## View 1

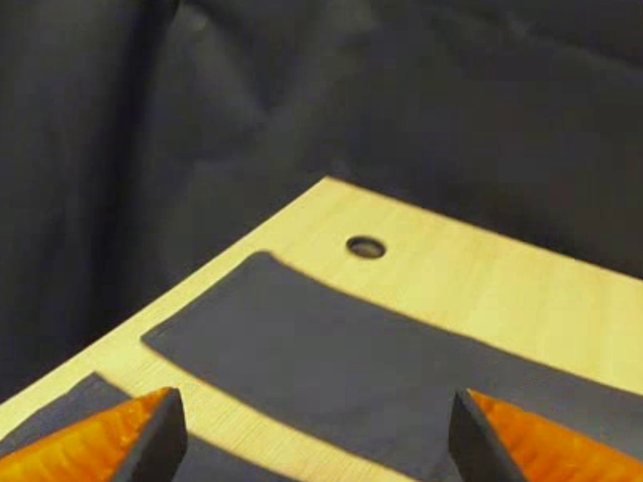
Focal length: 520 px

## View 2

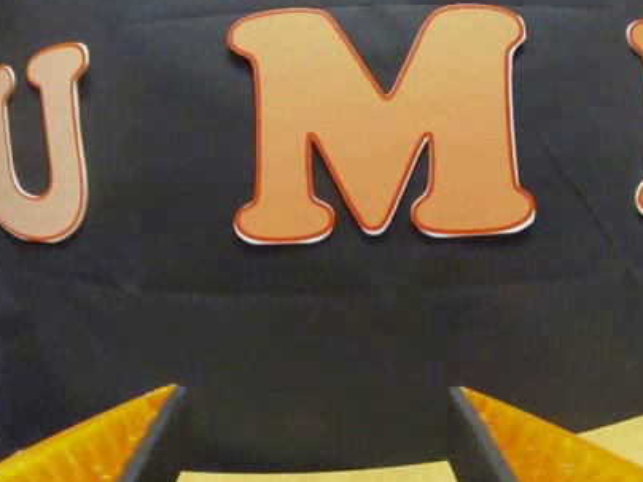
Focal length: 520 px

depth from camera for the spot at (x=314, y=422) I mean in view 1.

Estimated at 43.4 centimetres.

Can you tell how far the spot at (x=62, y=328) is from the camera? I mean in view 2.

64.2 centimetres, roughly.

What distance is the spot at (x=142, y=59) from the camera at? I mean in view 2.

Depth: 56.6 centimetres.

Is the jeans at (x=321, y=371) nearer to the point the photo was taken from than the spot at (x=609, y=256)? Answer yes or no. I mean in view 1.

Yes

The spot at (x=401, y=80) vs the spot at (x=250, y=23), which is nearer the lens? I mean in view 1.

Looks like the spot at (x=401, y=80).

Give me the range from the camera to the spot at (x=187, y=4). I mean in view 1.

Roughly 79.5 centimetres.

